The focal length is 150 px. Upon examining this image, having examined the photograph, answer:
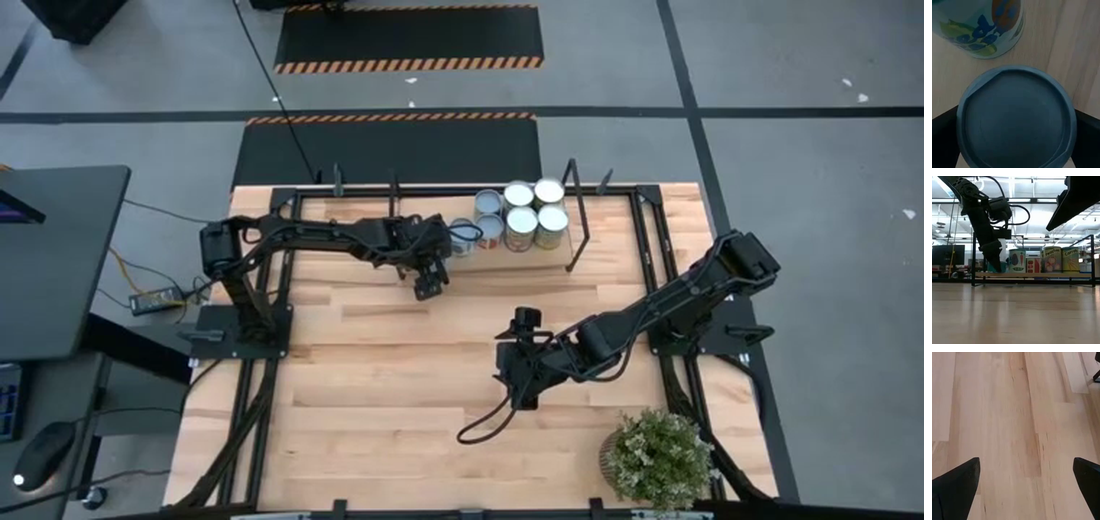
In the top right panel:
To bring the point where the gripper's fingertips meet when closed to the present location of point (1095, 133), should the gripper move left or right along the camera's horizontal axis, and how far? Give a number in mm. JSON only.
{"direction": "right", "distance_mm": 37}

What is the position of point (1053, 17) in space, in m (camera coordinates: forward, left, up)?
(0.123, -0.030, 0.053)

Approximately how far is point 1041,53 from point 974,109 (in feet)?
0.225

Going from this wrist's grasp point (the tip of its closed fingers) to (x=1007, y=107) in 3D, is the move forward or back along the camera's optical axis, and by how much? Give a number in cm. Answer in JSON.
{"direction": "back", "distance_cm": 2.5}

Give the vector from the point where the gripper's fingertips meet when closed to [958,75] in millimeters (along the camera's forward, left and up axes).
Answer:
(7, 45, 27)

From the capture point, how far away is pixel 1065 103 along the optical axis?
83 millimetres

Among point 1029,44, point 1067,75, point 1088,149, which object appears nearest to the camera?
point 1088,149

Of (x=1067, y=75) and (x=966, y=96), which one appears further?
(x=1067, y=75)

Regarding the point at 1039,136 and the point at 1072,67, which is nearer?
the point at 1039,136

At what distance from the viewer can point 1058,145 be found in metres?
0.084

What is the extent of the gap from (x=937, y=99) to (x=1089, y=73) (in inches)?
5.47

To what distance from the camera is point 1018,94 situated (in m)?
0.086

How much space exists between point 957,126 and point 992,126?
0.062 feet

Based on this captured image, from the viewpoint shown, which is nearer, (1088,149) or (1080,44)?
(1088,149)

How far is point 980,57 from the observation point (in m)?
0.111

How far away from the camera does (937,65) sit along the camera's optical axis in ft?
0.391

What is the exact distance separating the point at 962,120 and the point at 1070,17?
5.62 inches

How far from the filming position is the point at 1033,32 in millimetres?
122

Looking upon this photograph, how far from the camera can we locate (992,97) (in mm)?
85

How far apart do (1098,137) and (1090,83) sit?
3.55 inches

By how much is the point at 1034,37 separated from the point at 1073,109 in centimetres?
6.6

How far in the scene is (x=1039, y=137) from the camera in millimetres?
84

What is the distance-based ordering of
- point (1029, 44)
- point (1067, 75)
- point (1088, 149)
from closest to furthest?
point (1088, 149) → point (1029, 44) → point (1067, 75)

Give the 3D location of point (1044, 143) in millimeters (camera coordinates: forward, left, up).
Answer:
(84, -15, -33)

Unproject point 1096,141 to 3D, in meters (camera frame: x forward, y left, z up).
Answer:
(0.072, -0.037, -0.026)

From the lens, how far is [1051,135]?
8.4cm

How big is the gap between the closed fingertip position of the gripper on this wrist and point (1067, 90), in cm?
6.7
